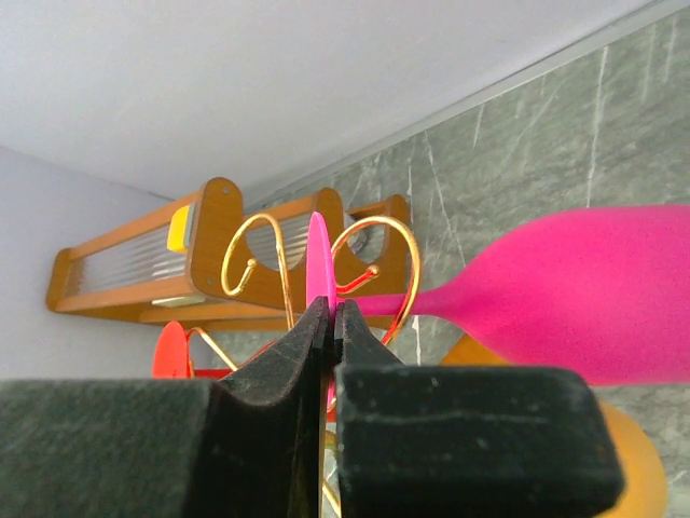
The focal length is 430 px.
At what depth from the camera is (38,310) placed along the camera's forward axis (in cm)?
68.5

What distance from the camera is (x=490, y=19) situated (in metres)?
0.489

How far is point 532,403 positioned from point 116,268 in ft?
2.001

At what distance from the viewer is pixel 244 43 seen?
51.8cm

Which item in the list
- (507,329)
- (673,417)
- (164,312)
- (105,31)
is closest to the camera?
(507,329)

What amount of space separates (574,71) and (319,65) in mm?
312

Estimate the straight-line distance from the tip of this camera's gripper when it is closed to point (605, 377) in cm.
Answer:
10.9

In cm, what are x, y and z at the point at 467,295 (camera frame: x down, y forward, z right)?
(1.6, 17.6, 4.8)

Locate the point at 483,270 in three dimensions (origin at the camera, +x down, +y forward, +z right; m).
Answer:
(0.006, 0.175, 0.054)

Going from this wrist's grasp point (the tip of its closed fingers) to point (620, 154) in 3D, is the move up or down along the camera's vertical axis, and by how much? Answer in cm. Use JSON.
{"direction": "up", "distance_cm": 12.3}

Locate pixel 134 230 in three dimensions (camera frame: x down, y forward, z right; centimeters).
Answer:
(-3.2, 52.2, -27.1)

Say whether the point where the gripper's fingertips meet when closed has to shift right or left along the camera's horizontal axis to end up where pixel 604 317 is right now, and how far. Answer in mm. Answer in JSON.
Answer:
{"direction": "right", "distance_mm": 96}

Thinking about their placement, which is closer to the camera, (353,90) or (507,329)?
(507,329)

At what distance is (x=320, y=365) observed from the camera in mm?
87

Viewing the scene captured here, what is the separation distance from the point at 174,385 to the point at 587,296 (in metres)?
0.159

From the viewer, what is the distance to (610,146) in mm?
448

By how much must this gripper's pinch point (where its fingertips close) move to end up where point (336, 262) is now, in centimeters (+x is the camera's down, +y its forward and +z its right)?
(-0.9, 33.6, -1.5)

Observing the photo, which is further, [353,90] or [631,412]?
[353,90]

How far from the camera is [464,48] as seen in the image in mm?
529

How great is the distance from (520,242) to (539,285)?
0.020 meters

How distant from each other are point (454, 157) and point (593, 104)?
0.576ft

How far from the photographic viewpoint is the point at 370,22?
491 mm

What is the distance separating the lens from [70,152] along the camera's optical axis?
725 mm

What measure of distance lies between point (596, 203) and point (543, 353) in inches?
13.73

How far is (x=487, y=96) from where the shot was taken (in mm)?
573

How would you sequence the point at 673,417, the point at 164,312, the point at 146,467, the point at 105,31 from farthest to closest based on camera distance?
the point at 164,312
the point at 105,31
the point at 673,417
the point at 146,467
